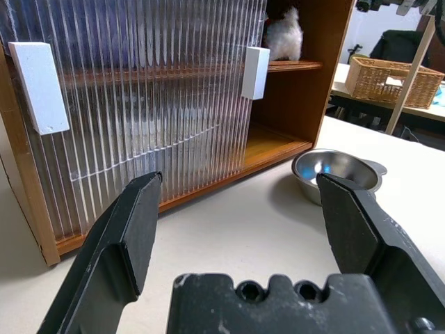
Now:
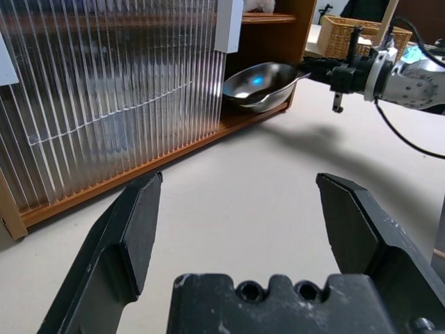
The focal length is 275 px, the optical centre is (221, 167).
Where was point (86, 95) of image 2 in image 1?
[123, 138]
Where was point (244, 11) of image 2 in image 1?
[270, 60]
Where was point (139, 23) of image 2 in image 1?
[174, 75]
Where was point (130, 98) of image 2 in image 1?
[161, 139]
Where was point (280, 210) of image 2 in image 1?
[299, 254]
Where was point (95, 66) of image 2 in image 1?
[133, 113]
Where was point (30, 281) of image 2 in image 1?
hidden
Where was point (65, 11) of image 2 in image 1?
[112, 68]
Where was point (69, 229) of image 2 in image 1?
hidden
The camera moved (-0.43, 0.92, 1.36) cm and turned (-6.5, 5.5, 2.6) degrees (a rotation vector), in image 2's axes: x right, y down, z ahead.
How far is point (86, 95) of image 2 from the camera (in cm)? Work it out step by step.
In image 1: (123, 138)
Lens distortion: small
Corrected for the turn = (123, 138) rotated by (6.5, -5.5, -2.6) degrees = (88, 109)
Shift in y = 109 - 95 = 14 px
Pixels from centre = 109 - 167 = -58 px
Depth = (focal length * move down - pixels from centre * move ahead) / shift = (275 * 0.92 - (-58) * 1.36) / 14 = (253 - (-78.88)) / 14 = 331.88 / 14 = 23.7 cm
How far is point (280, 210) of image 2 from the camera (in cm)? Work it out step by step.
In image 1: (299, 254)
Lens distortion: small
Corrected for the turn = (299, 254) rotated by (6.5, -5.5, -2.6) degrees = (272, 216)
Shift in x = 272 - 280 = -8 px, too small to triangulate
Depth by eye: about 28.0 cm
